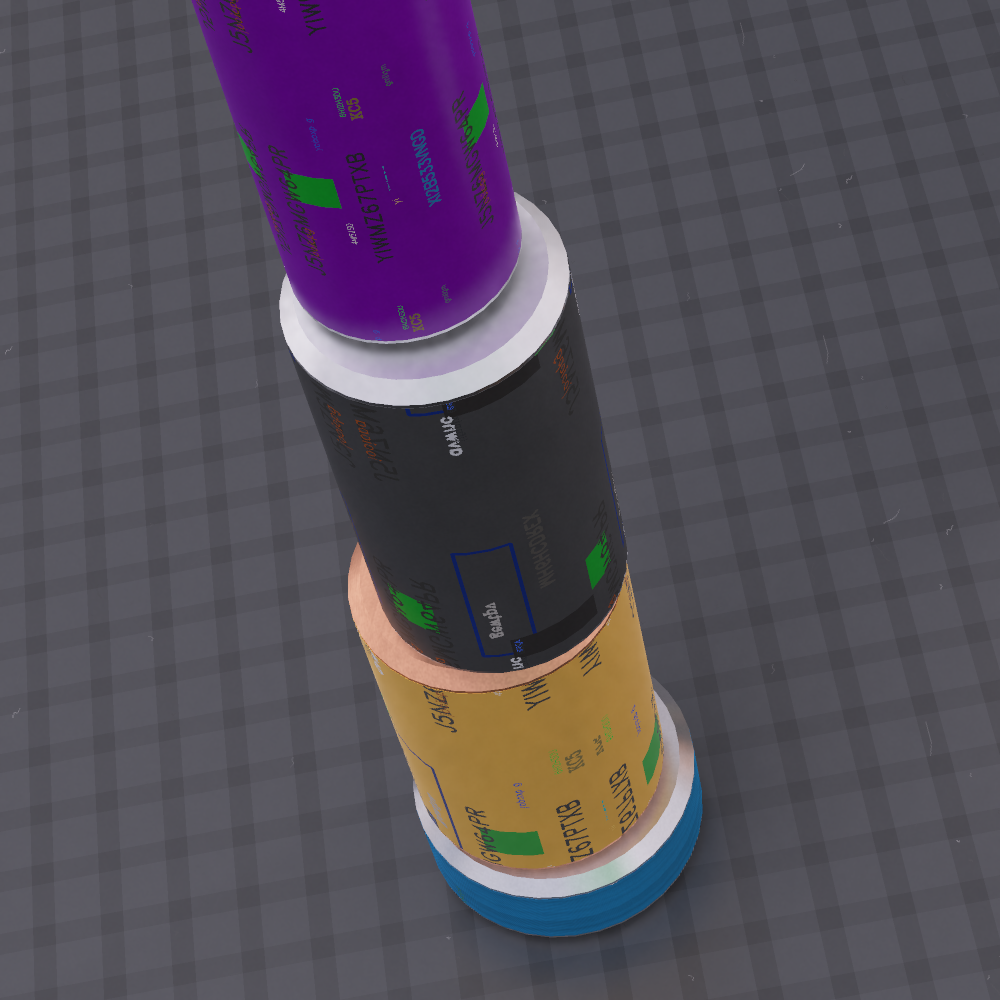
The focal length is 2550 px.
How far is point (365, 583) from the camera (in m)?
0.671
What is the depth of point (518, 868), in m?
0.735
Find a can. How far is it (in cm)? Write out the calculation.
Location: (476, 468)
Edges: (341, 494), (597, 403)
Apparent size = sqrt((597 - 341)**2 + (494 - 403)**2) = 272 px
Physical size ~ 6.4 cm
Distance = focal length * physical size / apparent size = 2550 * 6.4 / 272 = 60.0 cm
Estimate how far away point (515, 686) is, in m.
0.652
